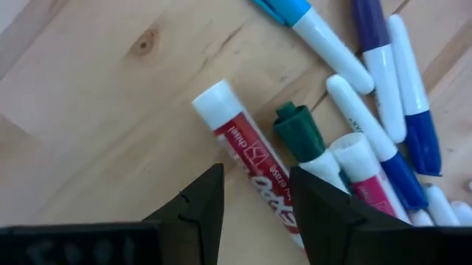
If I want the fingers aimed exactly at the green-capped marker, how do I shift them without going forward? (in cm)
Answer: Right 1.6 cm; up 2.1 cm
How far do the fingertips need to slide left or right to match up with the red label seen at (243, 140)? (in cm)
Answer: Left 0.8 cm
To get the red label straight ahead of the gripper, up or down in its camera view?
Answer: Up
